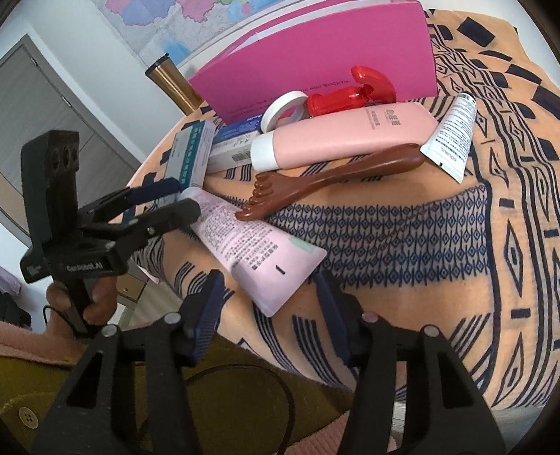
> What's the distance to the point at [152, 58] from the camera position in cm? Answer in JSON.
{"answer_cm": 52.4}
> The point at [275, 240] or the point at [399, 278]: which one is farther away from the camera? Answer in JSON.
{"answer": "point at [275, 240]"}
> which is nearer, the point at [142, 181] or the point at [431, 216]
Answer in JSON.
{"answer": "point at [431, 216]"}
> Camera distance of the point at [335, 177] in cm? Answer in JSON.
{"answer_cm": 15.7}
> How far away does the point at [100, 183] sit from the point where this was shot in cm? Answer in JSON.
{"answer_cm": 107.6}
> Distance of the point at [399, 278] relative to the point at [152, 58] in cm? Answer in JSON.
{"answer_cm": 92.2}
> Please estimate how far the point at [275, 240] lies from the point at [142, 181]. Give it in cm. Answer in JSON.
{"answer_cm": 39.9}
